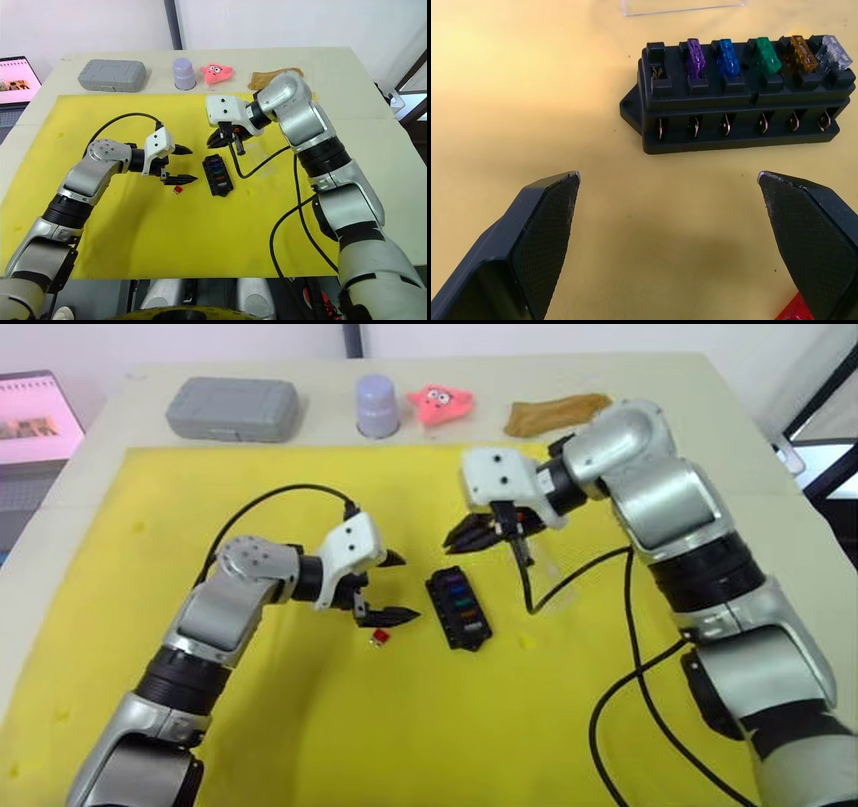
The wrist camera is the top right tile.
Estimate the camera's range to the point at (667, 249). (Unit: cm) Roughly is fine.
11

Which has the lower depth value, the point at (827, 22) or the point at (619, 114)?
point at (619, 114)

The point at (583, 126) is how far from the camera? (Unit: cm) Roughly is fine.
15

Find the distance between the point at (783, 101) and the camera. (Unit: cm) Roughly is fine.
12

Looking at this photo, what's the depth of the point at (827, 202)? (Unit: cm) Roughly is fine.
7

